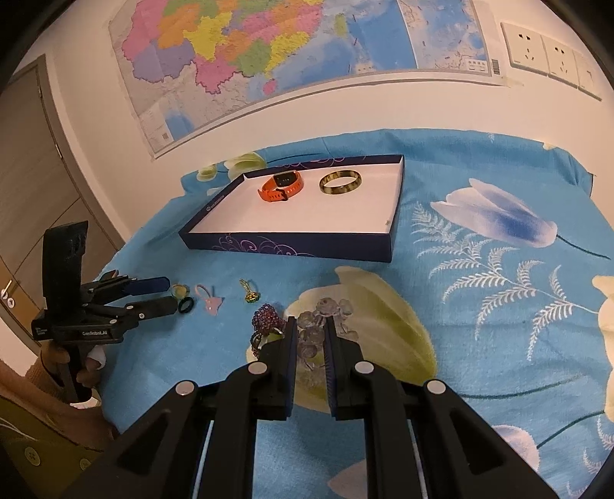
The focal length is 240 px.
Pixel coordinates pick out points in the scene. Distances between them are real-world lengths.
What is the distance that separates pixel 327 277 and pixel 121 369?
0.263m

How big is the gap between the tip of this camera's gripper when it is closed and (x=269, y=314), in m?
0.056

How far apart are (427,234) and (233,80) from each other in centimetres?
48.1

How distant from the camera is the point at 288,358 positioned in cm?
8.5

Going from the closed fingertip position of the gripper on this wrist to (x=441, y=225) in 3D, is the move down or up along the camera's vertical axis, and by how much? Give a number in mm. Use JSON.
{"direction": "up", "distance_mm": 77}

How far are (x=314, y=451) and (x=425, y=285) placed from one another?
0.471ft

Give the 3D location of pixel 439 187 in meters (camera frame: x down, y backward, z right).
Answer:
(-0.100, -0.256, 0.166)

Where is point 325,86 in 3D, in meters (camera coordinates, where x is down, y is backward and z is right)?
(-0.323, -0.334, 0.031)

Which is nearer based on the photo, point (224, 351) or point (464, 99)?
point (224, 351)

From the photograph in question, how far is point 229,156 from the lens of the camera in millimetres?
521

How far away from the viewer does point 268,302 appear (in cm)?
20.8

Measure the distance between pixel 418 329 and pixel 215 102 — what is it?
57.7cm

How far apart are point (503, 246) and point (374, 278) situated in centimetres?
13.4

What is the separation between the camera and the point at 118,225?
1.061 meters

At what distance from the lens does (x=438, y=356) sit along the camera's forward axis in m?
0.125

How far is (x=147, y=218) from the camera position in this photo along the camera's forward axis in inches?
35.88

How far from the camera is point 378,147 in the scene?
36.6 centimetres

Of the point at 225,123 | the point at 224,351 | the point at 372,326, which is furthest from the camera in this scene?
the point at 225,123

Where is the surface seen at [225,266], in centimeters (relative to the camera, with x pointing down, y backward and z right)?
(0.0, -26.9, -9.9)

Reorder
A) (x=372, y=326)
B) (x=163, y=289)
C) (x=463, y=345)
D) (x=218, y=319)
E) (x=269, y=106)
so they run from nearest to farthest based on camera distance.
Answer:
(x=463, y=345), (x=372, y=326), (x=218, y=319), (x=163, y=289), (x=269, y=106)

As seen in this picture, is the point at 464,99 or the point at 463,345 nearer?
the point at 463,345

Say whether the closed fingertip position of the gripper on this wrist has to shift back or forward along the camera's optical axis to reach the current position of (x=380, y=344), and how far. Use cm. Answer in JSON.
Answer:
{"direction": "forward", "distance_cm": 1.8}

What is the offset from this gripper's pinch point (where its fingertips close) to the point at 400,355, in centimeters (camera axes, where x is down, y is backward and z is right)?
(2.1, -0.8, 5.8)

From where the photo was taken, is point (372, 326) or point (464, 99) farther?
point (464, 99)

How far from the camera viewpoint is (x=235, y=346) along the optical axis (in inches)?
7.16

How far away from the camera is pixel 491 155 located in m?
0.275

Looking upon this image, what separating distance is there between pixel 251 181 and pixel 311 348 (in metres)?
0.370
